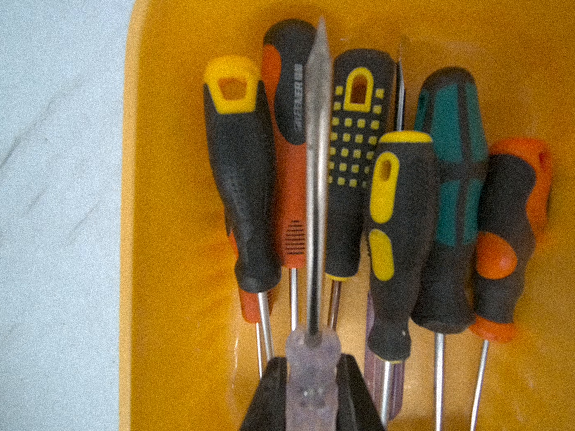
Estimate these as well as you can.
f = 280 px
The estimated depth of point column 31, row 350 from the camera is 22.3 cm.
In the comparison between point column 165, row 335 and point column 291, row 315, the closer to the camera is point column 165, row 335.
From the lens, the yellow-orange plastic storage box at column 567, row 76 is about 9.2 cm away.
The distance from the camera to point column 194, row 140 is 11.9 cm.
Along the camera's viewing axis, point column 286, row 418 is 8.1 cm out.
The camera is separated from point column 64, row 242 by 20.2 cm.
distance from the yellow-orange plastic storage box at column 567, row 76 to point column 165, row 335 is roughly 18.3 cm
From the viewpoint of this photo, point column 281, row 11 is 11.3 cm away.
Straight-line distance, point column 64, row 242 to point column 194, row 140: 14.7 cm.
